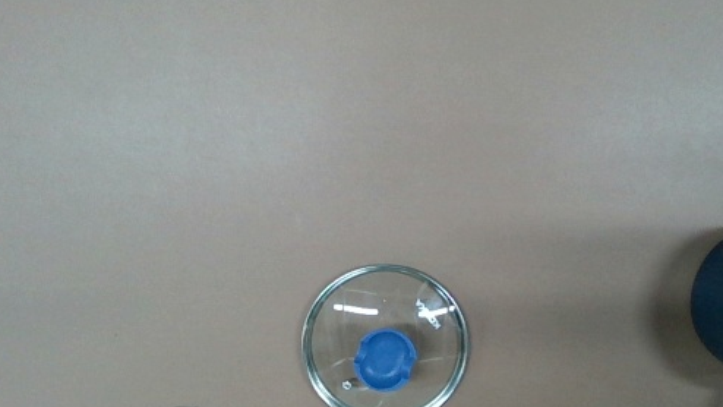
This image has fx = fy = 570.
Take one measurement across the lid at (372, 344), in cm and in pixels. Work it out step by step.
True span ≈ 17.1 cm
Edge pixels: (303, 344), (467, 344)
Span in pixels = 467 - 303 = 164 px
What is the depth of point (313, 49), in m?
0.562
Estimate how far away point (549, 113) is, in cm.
57.4
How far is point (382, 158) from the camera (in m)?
0.574
